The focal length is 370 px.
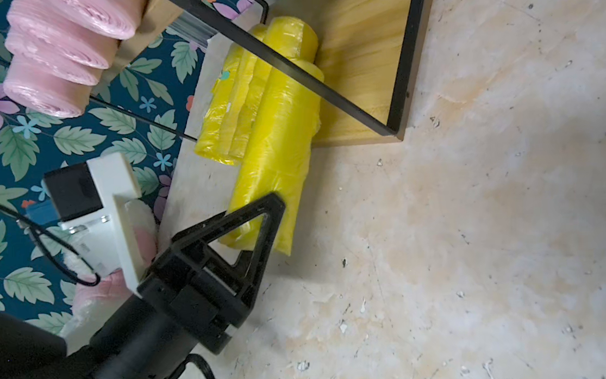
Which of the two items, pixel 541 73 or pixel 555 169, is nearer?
pixel 555 169

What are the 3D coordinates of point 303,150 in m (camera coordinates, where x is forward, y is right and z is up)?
(0.289, 0.002, 0.028)

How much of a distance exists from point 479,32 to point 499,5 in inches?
0.78

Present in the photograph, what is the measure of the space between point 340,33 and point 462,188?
0.209 metres

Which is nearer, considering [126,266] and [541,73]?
[541,73]

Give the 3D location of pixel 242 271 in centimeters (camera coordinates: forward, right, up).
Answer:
(24.9, -3.9, -5.1)

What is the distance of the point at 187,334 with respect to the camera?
0.234 m

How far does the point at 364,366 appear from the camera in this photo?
9.71 inches

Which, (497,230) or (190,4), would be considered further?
(497,230)

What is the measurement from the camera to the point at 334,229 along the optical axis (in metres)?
0.308

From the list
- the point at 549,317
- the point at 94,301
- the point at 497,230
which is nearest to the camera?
the point at 549,317

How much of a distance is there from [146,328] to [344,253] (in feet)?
0.475

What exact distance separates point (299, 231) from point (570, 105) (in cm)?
23.3

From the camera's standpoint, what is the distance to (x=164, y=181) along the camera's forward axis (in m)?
0.746

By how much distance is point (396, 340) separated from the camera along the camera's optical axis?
23.2cm

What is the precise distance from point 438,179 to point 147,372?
0.706 feet

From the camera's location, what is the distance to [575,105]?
18.4 cm

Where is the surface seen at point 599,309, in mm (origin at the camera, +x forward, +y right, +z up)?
(152, 137, -52)

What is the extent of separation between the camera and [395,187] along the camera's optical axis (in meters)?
0.268

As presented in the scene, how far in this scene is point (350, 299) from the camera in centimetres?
27.2

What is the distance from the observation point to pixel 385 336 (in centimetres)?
23.9

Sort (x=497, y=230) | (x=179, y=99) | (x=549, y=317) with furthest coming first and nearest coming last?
1. (x=179, y=99)
2. (x=497, y=230)
3. (x=549, y=317)

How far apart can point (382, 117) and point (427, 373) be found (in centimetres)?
17.3
